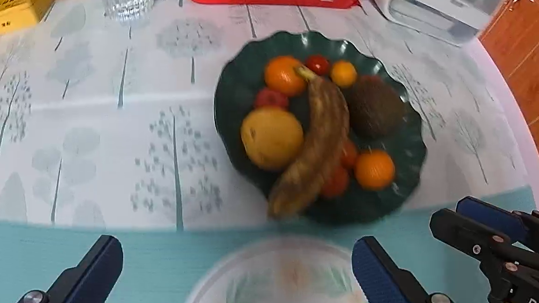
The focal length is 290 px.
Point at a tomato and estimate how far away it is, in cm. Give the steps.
Pixel: (337, 182)
Endpoints: (326, 198), (346, 171)
Apparent size = sqrt((346 - 326)^2 + (198 - 171)^2) = 34 px
Physical size: about 3.0 cm
Distance from the camera = focal length * physical size / apparent size = 290 * 3.0 / 34 = 25.6 cm
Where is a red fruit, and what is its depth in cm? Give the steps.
Pixel: (267, 96)
Endpoints: (255, 97), (288, 99)
Apparent size = sqrt((288 - 255)^2 + (99 - 97)^2) = 33 px
Physical size: about 3.3 cm
Distance from the camera = focal length * physical size / apparent size = 290 * 3.3 / 33 = 29.0 cm
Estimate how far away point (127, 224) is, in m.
0.239
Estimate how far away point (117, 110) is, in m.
0.289
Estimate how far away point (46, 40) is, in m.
0.333
